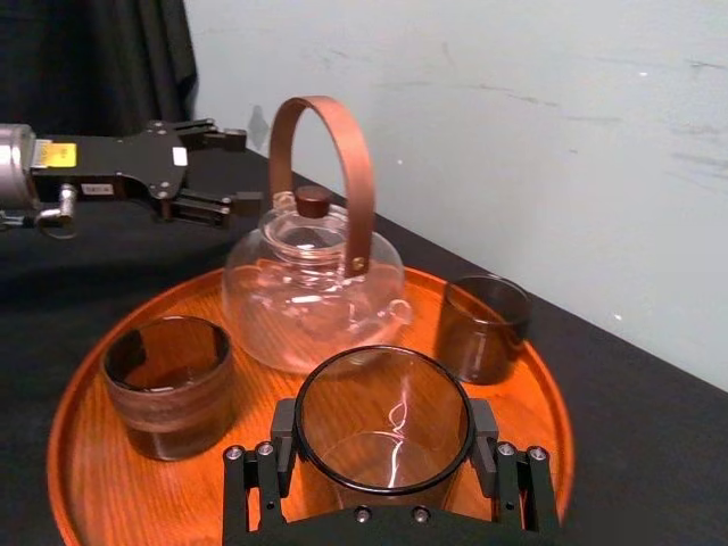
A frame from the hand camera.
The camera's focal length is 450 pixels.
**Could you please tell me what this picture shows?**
A gripper holds a dark-tinted glass cup over a round wooden tray with a clear glass teapot and two more cups, while another robot gripper reaches in from the left.

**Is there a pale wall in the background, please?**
Yes, there is a pale wall behind the table.

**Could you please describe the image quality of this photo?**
Slightly soft and grainy

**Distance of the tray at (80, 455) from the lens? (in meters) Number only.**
0.265

